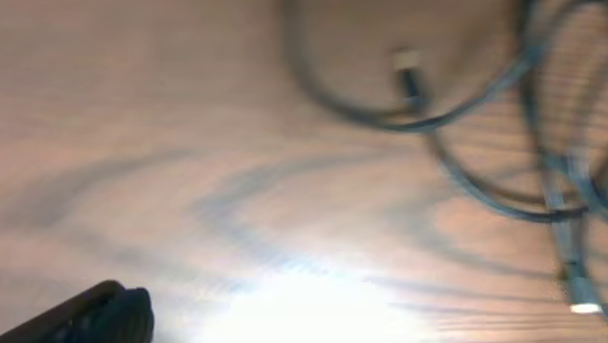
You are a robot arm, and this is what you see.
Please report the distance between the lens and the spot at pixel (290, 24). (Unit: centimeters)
About 30.5 centimeters from the camera.
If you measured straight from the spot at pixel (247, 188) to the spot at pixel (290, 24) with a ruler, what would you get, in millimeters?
approx 98 millimeters
